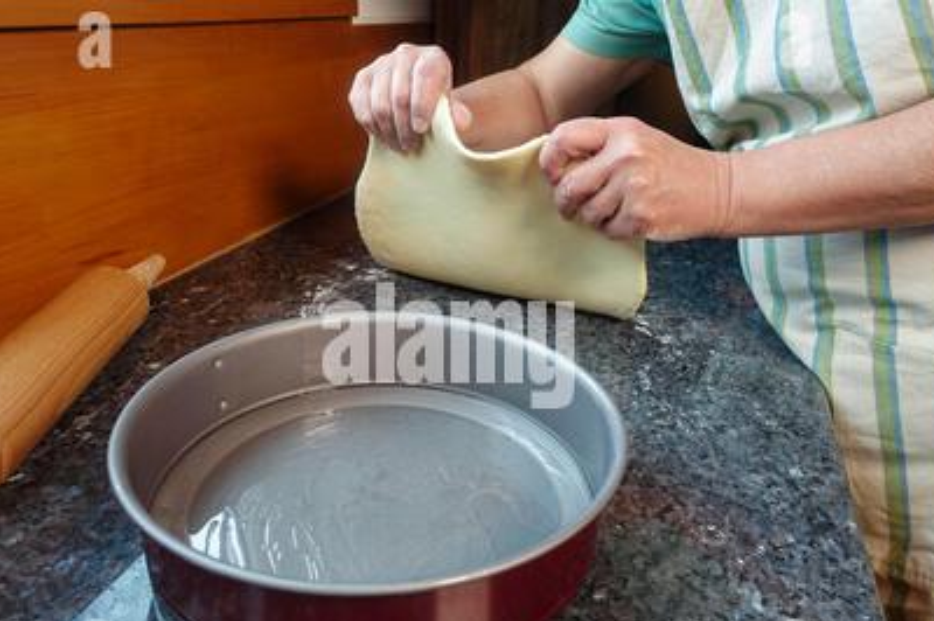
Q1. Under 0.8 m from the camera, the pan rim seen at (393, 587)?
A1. yes

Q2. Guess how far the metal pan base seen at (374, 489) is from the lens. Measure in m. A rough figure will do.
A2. about 0.70 m

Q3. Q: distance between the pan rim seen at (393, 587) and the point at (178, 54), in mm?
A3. about 556 mm

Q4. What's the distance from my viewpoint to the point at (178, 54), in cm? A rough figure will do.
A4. about 94 cm

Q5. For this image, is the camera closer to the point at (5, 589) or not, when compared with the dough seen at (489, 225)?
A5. yes

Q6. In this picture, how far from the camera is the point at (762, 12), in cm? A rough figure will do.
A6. about 86 cm

